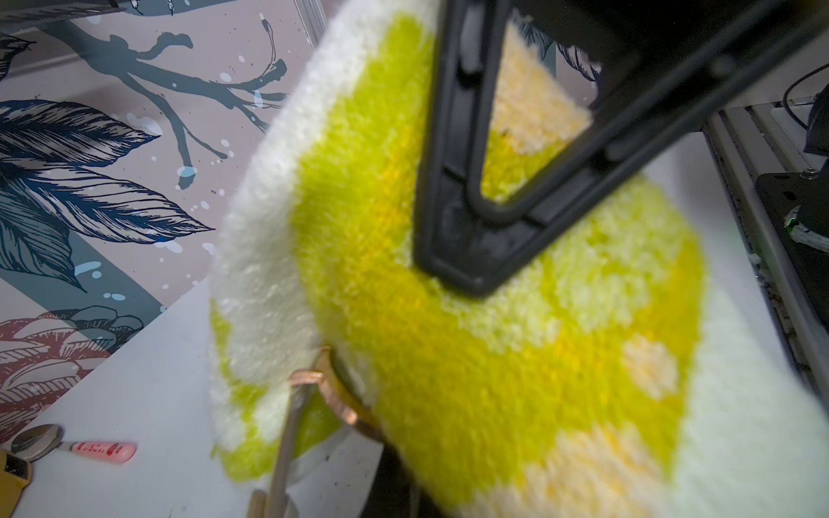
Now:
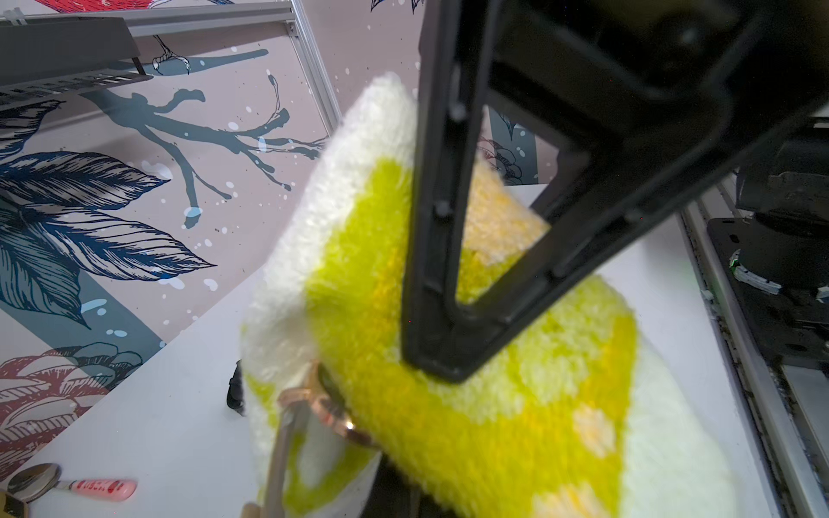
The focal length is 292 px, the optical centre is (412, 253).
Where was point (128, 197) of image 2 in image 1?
[115, 153]
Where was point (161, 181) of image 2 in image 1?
[150, 137]
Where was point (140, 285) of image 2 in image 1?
[136, 248]
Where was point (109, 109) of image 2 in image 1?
[85, 53]
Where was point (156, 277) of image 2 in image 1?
[151, 240]
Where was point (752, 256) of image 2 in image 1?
[816, 213]
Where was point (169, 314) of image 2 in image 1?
[168, 279]
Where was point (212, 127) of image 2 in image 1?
[203, 77]
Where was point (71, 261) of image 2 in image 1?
[59, 221]
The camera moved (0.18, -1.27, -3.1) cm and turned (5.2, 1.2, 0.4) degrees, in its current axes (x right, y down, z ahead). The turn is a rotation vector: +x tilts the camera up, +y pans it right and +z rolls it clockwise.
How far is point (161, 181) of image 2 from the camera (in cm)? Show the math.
In image 1: (150, 137)
Lens distortion: small
Corrected for the turn = (150, 137) rotated by (-5.2, -1.2, -0.4) degrees = (146, 167)
Parallax in x = 146 - 161 = -15 px
Pixels from centre = 146 - 412 = -266 px
Depth = (focal length × move right - pixels from centre × move ahead) / parallax = (292 × 0.18 - (-266) × (-3.1)) / (-15) = (52.56 - 824.6) / (-15) = -772.04 / (-15) = 51.5 cm
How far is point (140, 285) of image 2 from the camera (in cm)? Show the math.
In image 1: (136, 248)
Lens distortion: small
Corrected for the turn = (136, 248) rotated by (-5.2, -1.2, -0.4) degrees = (123, 277)
Parallax in x = 123 - 140 = -17 px
Pixels from centre = 123 - 412 = -289 px
Depth = (focal length × move right - pixels from centre × move ahead) / parallax = (292 × 0.18 - (-289) × (-3.1)) / (-17) = (52.56 - 895.9) / (-17) = -843.34 / (-17) = 49.6 cm
